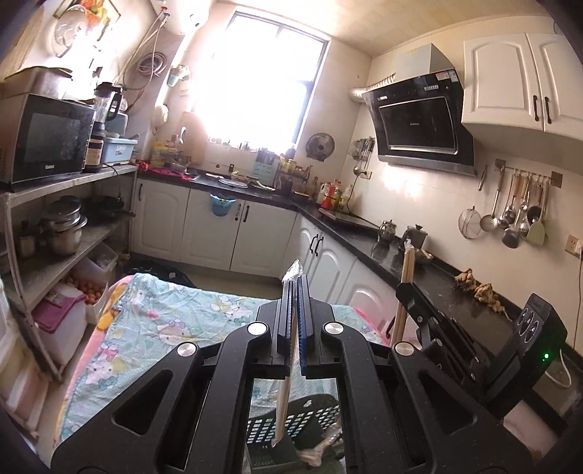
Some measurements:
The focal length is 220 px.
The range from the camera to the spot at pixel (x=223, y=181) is 1.72 meters.
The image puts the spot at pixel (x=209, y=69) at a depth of 1.69 meters.
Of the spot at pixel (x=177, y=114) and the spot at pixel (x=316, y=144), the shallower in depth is the spot at pixel (x=177, y=114).
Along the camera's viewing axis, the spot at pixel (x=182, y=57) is 1.39 meters out.
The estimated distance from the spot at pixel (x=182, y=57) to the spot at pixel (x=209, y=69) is 0.36 meters.
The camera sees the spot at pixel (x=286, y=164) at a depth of 2.07 meters.
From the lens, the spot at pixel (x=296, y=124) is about 2.13 meters away.
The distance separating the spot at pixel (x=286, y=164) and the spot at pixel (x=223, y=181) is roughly 0.65 meters.
